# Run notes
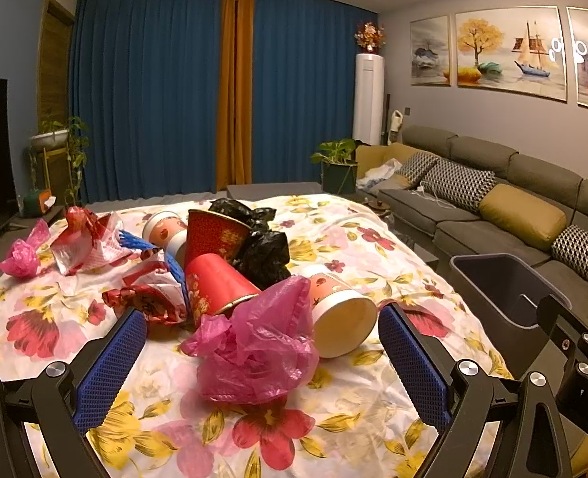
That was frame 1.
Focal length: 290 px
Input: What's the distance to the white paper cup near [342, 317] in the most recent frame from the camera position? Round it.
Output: 10in
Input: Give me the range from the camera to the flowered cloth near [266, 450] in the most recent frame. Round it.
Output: 7in
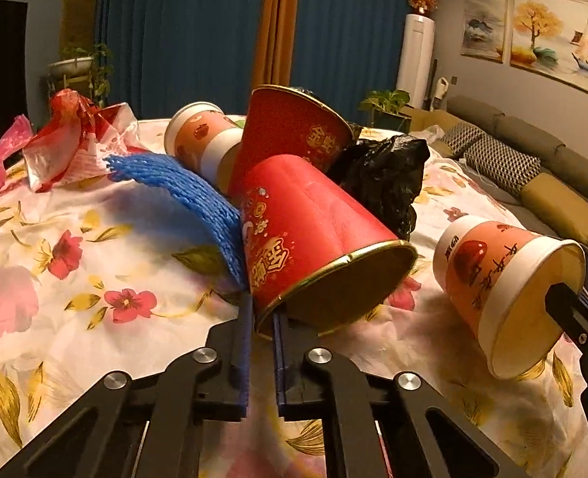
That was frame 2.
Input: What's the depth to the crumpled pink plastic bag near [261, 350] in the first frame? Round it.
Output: 8in
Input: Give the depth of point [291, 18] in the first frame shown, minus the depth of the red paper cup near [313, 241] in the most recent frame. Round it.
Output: 97in
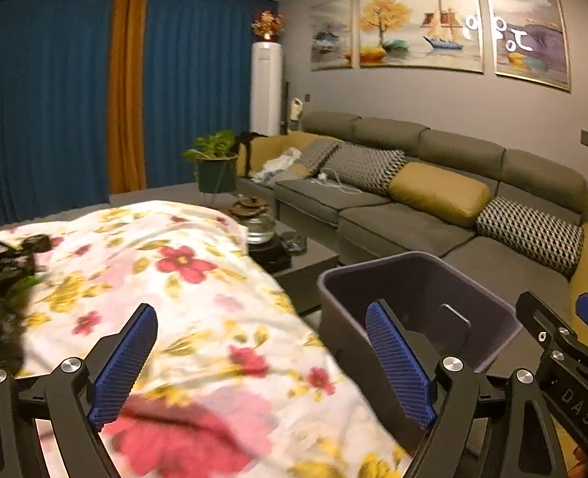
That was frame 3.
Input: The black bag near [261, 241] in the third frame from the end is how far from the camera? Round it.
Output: 12in
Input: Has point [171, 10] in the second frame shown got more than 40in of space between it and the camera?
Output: yes
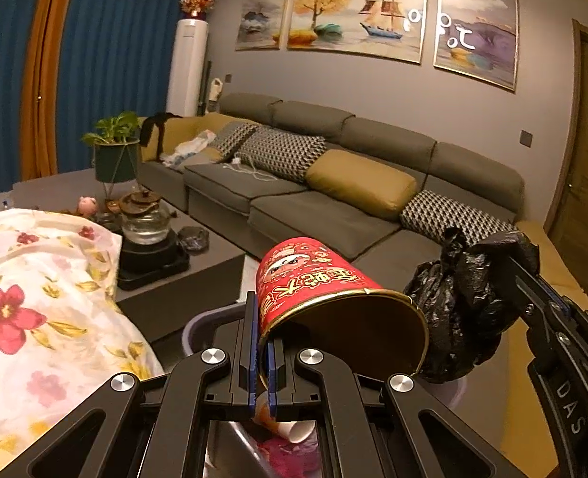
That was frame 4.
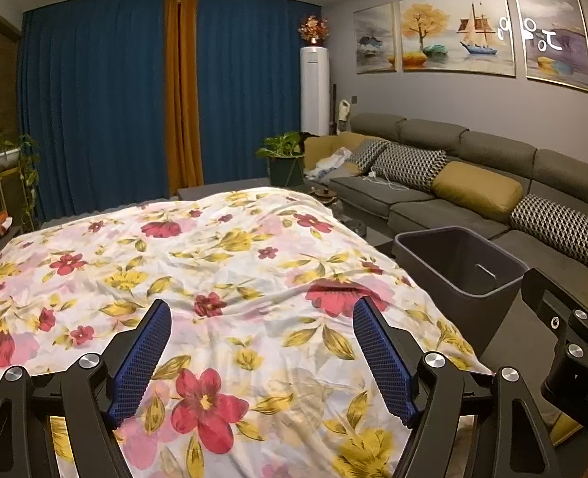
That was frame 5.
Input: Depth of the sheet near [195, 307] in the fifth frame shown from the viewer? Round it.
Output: 12in
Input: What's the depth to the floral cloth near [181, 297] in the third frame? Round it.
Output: 10in
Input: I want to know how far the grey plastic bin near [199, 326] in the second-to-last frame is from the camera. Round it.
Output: 10in
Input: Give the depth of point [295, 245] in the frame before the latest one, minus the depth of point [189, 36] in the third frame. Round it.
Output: -87in
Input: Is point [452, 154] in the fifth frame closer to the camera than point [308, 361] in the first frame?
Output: no
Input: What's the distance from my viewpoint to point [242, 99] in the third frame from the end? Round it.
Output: 119in
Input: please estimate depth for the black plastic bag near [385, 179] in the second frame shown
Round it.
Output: 6in
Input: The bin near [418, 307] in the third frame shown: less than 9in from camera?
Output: no
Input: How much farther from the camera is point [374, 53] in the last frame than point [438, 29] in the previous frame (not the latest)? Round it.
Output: 44in
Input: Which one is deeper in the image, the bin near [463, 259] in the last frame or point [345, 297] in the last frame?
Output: the bin near [463, 259] in the last frame
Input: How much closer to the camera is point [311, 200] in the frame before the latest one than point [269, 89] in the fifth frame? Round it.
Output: 57in
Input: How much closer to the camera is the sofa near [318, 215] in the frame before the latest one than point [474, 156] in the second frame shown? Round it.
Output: 17in
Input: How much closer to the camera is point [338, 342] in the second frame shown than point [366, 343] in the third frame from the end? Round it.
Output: 5in
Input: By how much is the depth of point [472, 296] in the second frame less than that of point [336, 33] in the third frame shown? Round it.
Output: 88in
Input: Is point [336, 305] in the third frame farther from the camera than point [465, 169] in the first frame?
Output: no
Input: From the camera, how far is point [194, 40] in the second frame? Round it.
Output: 86in
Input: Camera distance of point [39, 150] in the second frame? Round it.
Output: 7in
